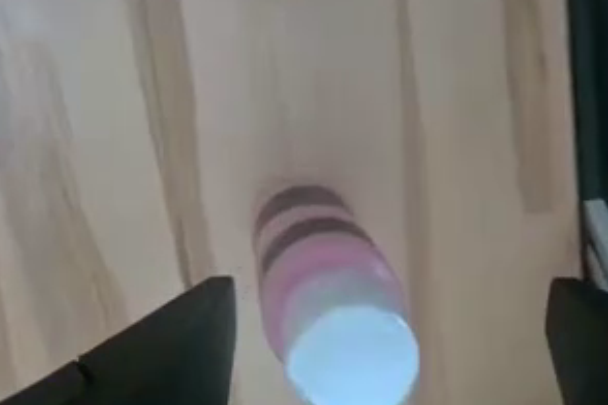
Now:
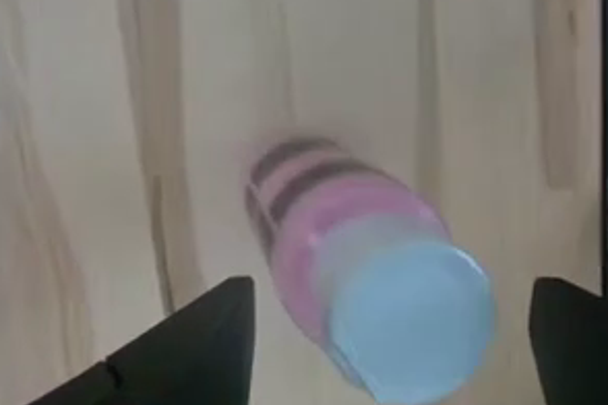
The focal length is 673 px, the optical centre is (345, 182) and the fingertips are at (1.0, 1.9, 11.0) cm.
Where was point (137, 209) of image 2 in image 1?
[164, 242]
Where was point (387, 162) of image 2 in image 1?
[373, 201]
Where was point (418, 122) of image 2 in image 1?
[402, 163]
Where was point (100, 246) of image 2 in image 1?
[135, 274]
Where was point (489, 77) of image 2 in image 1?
[466, 118]
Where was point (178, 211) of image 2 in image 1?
[198, 243]
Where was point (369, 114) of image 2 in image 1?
[357, 159]
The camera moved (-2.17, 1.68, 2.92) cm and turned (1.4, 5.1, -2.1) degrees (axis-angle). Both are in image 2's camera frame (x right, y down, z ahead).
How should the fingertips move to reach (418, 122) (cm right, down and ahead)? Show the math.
Same point in image 1: (402, 163)
Lens distortion: small
Corrected for the turn = (402, 163) rotated by (-1.4, -5.1, 2.1) degrees = (342, 180)
Disparity in x = 342 − 418 = -76 px
Pixels from centre = 342 − 345 = -3 px
Depth = (focal length × move right − pixels from centre × move ahead) ÷ disparity = (673 × (-2.17) − (-3) × 2.92) ÷ (-76) = (-1460.41 − (-8.76)) ÷ (-76) = -1451.65 ÷ (-76) = 19.1 cm
Right of the camera = (x − centre x) × depth ÷ focal length = (418 − 345) × 19.1 ÷ 673 = 2.1 cm
Down from the camera = (y − centre y) × depth ÷ focal length = (122 − 182) × 19.1 ÷ 673 = -1.7 cm
From the fingertips = (right, down, depth) − fingertips = (2.1, -1.7, 19.1) − (1.0, 1.9, 11.0) = (1.1, -3.6, 8.1) cm
Is that point where the fingertips would close? no
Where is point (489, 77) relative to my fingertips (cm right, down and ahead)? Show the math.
Same point in image 1: (466, 118)
Lens distortion: small
Corrected for the turn = (466, 118) rotated by (-1.4, -5.1, 2.1) degrees = (407, 139)
Disparity in x = 407 − 489 = -82 px
Pixels from centre = 407 − 345 = 62 px
Depth = (focal length × move right − pixels from centre × move ahead) ÷ disparity = (673 × (-2.17) − 62 × 2.92) ÷ (-82) = (-1460.41 − 181.04) ÷ (-82) = -1641.45 ÷ (-82) = 20.0 cm
Right of the camera = (x − centre x) × depth ÷ focal length = (489 − 345) × 20.0 ÷ 673 = 4.3 cm
Down from the camera = (y − centre y) × depth ÷ focal length = (77 − 182) × 20.0 ÷ 673 = -3.1 cm
From the fingertips = (right, down, depth) − fingertips = (4.3, -3.1, 20.0) − (1.0, 1.9, 11.0) = (3.3, -5.0, 9.0) cm
Is that point where the fingertips would close? no
